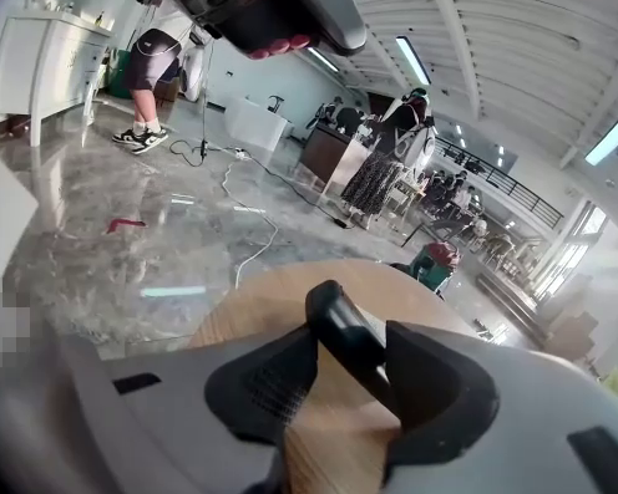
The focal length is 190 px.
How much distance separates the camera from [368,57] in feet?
9.921

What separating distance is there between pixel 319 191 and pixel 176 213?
5.626 feet

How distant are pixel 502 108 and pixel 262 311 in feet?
14.058

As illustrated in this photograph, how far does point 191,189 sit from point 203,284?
723mm

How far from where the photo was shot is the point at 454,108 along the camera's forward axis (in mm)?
2641

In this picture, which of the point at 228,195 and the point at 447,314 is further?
the point at 228,195

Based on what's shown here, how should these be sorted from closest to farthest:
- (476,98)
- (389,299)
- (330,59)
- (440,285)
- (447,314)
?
1. (389,299)
2. (447,314)
3. (440,285)
4. (476,98)
5. (330,59)

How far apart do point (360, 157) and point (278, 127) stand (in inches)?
61.26

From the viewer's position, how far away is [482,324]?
1.323 metres

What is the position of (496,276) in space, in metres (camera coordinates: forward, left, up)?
(2.412, -3.356, -0.642)

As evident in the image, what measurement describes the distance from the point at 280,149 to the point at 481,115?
13.544ft

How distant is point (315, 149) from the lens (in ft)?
7.744

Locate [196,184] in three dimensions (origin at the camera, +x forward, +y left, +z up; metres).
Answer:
(1.158, 0.757, 0.392)

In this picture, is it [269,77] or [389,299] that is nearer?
[389,299]

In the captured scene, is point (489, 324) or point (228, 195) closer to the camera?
point (228, 195)

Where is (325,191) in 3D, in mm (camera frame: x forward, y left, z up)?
(2276, -197, 696)

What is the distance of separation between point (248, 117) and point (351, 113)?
7.317 ft

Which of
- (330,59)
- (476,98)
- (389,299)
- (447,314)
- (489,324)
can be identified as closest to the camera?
(389,299)

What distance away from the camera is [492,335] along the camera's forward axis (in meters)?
1.234

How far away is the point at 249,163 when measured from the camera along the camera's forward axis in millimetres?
1940

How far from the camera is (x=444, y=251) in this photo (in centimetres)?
112.7

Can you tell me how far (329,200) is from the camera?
85.07 inches

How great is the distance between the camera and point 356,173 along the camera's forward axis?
1782mm
